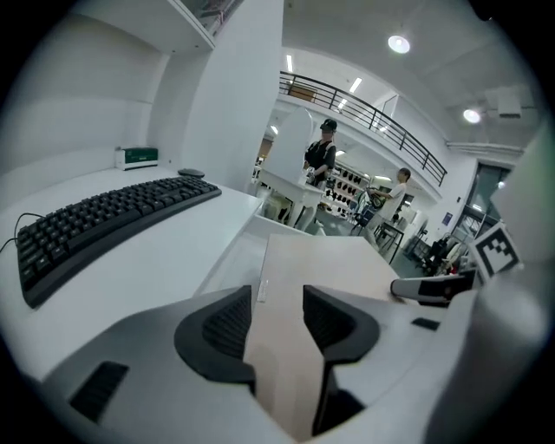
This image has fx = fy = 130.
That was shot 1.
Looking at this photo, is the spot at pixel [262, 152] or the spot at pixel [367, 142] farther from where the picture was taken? Of the spot at pixel [262, 152] and the spot at pixel [367, 142], the one farther from the camera is the spot at pixel [262, 152].
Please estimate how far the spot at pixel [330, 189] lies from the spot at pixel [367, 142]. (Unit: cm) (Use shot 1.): The distance from the spot at pixel [330, 189] to the spot at pixel [367, 142] is 192 centimetres.
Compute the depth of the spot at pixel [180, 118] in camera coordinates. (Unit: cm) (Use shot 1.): The distance from the camera to the spot at pixel [180, 118] comes out to 35 centimetres.
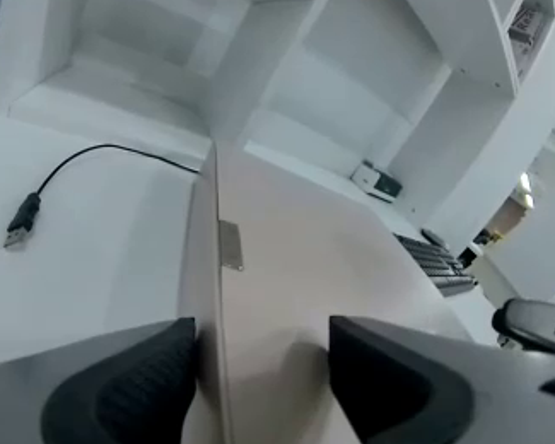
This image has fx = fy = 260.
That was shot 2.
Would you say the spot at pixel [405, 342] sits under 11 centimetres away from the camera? yes
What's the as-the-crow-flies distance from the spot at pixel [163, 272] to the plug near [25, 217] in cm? The spot at pixel [163, 272] and the plug near [25, 217] are 10 centimetres apart.
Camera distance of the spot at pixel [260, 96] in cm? The camera sees the spot at pixel [260, 96] at a depth of 28 centimetres.
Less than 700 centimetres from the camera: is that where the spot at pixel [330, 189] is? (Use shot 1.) yes
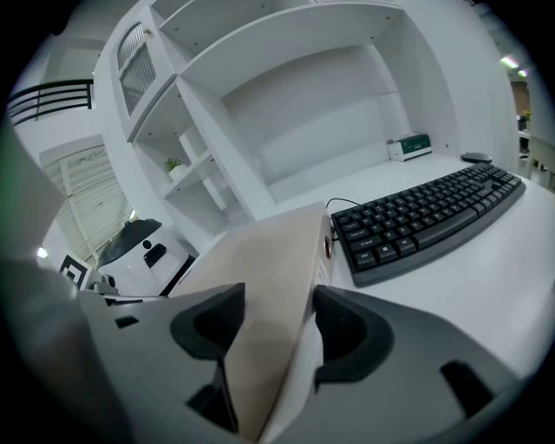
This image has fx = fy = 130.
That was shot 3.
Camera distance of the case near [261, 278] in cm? From the lens, the case near [261, 278] is about 11 centimetres away.
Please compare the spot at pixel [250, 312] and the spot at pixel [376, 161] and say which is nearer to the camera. Weighing the spot at pixel [250, 312] against the spot at pixel [376, 161] for camera distance, the nearer is the spot at pixel [250, 312].
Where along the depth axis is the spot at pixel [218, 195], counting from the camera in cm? The depth at the spot at pixel [218, 195] is 67 centimetres.
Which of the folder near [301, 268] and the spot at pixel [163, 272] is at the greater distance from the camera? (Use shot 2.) Of the folder near [301, 268] and the spot at pixel [163, 272], the one with the larger depth is the spot at pixel [163, 272].
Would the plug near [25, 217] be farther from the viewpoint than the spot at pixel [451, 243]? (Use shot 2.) no
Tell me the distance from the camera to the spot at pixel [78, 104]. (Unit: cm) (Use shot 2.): The distance from the camera to the spot at pixel [78, 104] is 25 centimetres.
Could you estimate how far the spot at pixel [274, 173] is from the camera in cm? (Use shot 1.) From where the picture was taken, the spot at pixel [274, 173] is about 164 centimetres away.
